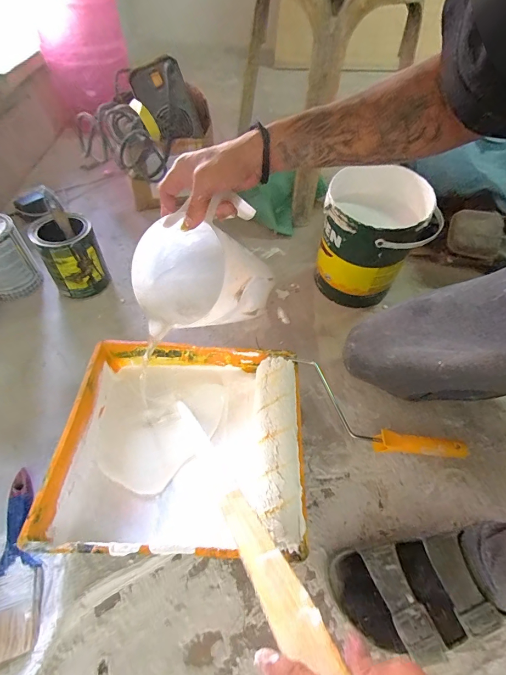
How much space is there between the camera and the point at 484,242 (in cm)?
71.7

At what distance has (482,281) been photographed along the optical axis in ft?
1.490

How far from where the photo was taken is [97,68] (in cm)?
99.1

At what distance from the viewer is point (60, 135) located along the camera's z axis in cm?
100.7

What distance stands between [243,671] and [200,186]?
1.705 ft

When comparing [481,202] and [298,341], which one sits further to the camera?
[481,202]

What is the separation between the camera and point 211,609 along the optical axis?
15.42 inches

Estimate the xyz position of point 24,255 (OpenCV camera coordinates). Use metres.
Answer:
(-0.429, -0.154, 0.630)

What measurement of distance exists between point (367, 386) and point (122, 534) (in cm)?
43.3

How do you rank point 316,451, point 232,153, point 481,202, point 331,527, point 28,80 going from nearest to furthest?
1. point 232,153
2. point 331,527
3. point 316,451
4. point 481,202
5. point 28,80

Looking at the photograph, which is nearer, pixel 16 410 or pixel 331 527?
pixel 331 527

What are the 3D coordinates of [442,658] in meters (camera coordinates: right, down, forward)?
(0.197, 0.334, 0.349)

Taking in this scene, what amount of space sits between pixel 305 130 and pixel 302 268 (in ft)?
1.395

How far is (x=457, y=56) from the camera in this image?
11.05 inches

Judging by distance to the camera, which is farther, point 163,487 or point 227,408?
point 227,408

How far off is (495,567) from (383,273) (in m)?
0.440

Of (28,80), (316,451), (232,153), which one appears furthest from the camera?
(28,80)

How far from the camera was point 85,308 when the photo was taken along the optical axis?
2.167ft

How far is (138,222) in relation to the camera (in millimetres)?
853

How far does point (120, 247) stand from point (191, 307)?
0.403 metres

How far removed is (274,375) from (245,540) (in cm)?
21.1

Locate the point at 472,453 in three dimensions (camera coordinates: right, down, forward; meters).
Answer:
(0.338, 0.179, 0.517)

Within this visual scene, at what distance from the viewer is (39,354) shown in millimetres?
582
